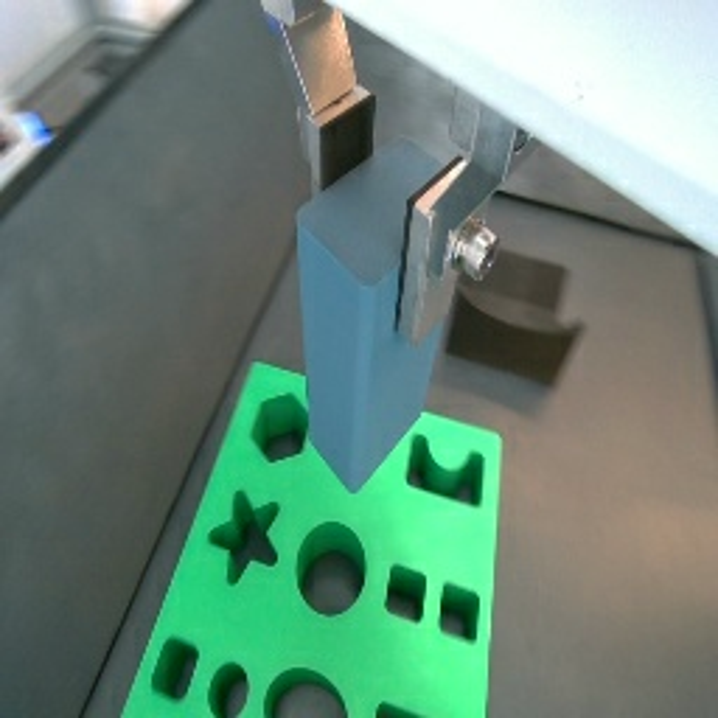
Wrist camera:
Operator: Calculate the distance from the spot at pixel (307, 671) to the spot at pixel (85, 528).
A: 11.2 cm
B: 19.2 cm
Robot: B
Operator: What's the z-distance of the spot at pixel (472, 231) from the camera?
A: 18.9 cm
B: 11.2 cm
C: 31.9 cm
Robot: B
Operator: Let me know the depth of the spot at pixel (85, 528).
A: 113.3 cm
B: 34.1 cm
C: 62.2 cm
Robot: B
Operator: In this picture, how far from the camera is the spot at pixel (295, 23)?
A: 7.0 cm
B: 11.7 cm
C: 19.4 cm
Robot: B
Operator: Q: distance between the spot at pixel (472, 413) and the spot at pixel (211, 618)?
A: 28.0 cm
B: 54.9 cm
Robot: A
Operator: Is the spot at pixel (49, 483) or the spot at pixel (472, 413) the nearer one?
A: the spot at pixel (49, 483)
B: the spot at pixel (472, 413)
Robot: A
